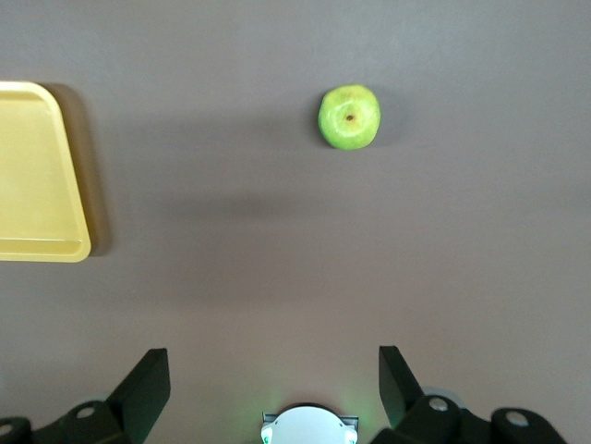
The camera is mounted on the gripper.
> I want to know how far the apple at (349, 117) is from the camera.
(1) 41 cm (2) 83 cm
1
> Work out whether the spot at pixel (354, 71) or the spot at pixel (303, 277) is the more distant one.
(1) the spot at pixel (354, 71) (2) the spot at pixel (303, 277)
2
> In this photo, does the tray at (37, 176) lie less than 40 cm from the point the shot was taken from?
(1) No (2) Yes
1
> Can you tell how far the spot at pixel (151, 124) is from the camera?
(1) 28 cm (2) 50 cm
2
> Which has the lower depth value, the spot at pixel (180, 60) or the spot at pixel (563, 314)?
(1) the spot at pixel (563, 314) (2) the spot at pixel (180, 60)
2
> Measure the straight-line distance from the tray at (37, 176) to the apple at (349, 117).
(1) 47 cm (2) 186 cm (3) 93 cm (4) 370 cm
1
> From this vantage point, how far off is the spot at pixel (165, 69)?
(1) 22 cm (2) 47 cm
2
